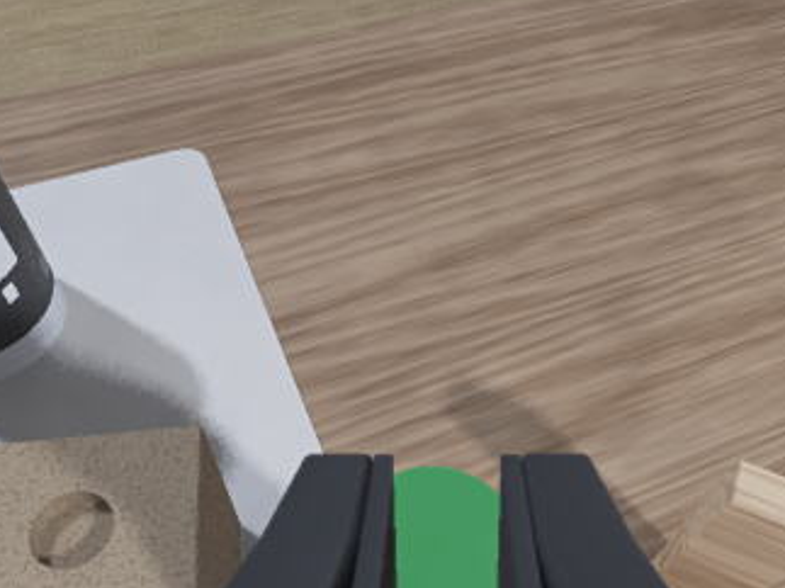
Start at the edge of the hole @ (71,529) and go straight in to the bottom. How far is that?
About 0.3 inches
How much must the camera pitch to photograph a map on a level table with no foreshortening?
About 37 deg
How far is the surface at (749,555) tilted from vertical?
About 0 deg
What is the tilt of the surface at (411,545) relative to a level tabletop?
About 0 deg
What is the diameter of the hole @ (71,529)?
About 0.8 inches
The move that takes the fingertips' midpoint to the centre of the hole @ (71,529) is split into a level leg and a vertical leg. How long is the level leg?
About 3.7 inches
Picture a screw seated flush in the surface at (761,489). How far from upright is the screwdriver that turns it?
About 0 deg
